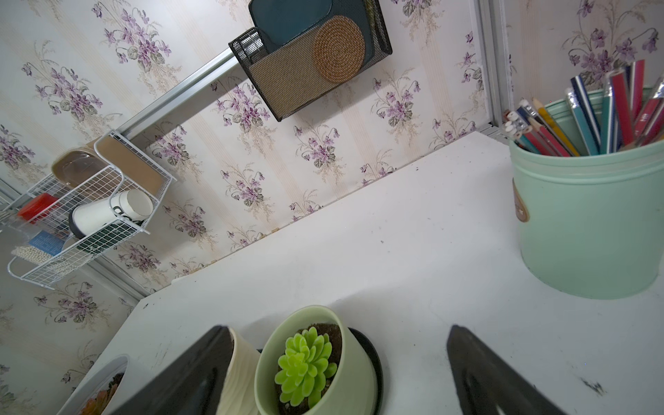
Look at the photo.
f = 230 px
Operator: How far past the fingertips, in the pointing direction, is the green pot at (349,398)? Give it in m. Roughly is fine. Tell me briefly.
Robot: 0.05 m forward.
Operator: How far past the fingertips, in the pointing direction, is the green succulent at (307,369)? Give it in m. Roughly is fine. Tell me briefly.
Robot: 0.07 m forward.
Operator: Figure out whether the green pot at (349,398) lies left or right of the hand. Tell me briefly.
Robot: I'm going with right.
Operator: Which way must you shift to be aligned with the green succulent at (307,369): left or right? Tell me briefly.
Robot: Pretty sure it's left.
